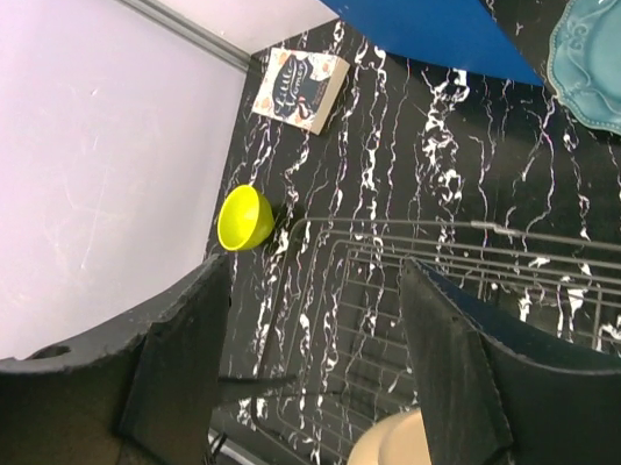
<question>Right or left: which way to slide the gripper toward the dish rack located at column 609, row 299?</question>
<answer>Right</answer>
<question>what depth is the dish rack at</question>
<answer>Roughly 40.8 cm</answer>
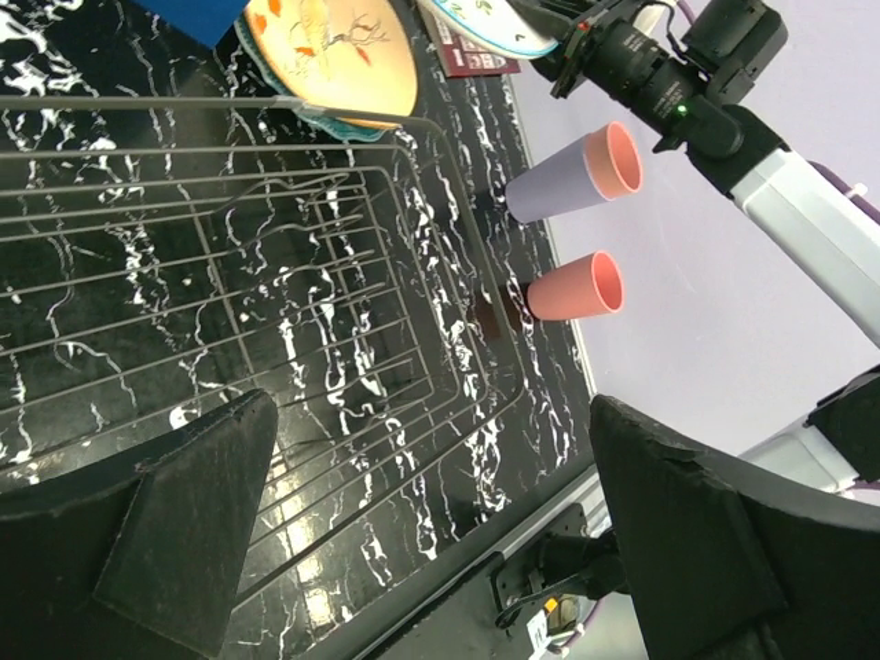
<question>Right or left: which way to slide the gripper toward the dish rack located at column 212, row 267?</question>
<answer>Left</answer>
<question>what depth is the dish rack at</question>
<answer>Roughly 39.6 cm</answer>
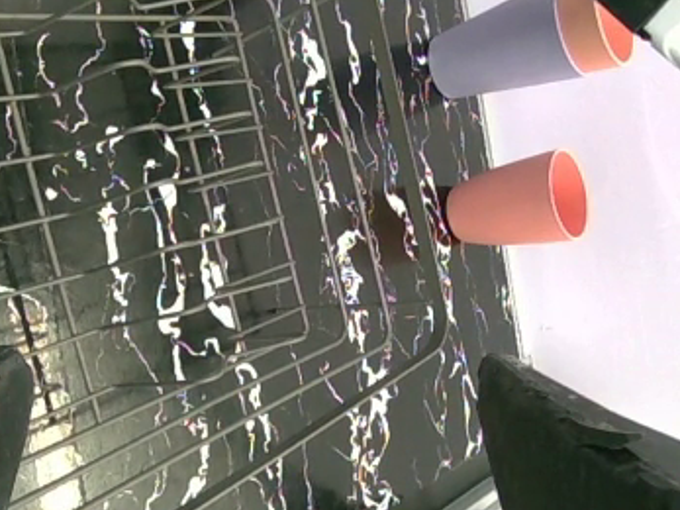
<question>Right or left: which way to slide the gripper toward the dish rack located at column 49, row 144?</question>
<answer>Left</answer>
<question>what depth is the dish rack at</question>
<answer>Roughly 40.6 cm</answer>
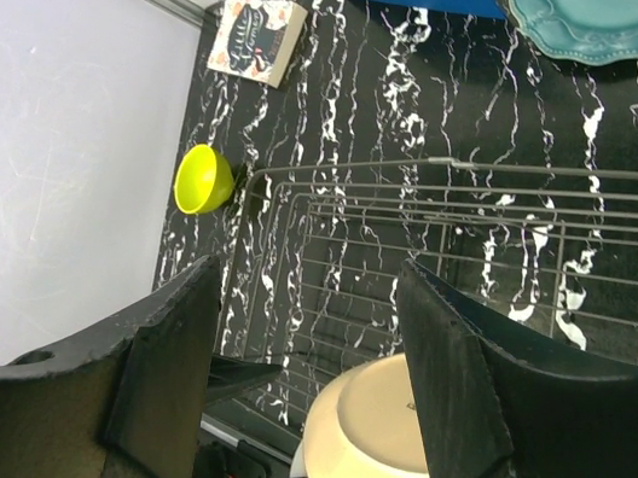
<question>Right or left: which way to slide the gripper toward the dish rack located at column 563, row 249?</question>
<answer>Right</answer>
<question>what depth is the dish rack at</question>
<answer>Roughly 41.2 cm</answer>
